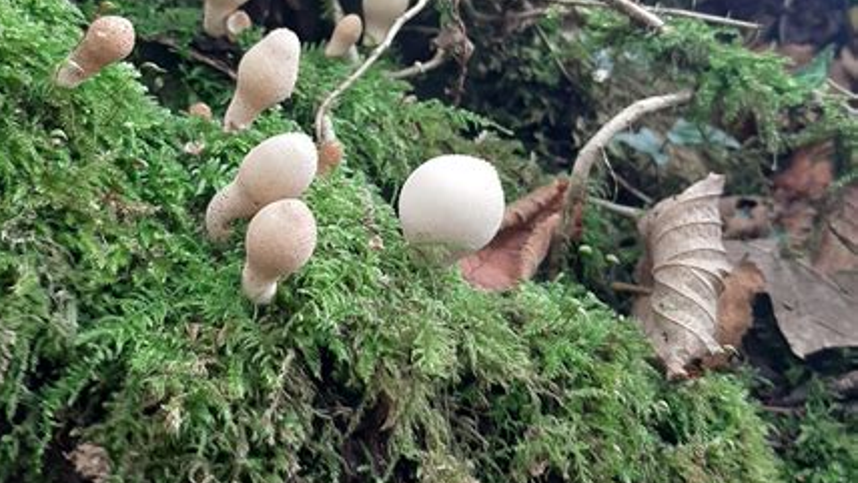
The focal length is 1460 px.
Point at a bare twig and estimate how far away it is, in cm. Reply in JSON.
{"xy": [596, 151], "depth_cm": 42.4}
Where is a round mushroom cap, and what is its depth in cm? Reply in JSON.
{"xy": [452, 203], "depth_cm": 35.3}
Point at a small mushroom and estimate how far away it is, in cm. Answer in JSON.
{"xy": [263, 181], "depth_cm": 33.7}
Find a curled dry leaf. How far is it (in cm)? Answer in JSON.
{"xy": [684, 277], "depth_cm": 40.2}
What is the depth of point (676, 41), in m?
0.48
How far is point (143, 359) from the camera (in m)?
0.31
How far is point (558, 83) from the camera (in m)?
0.50
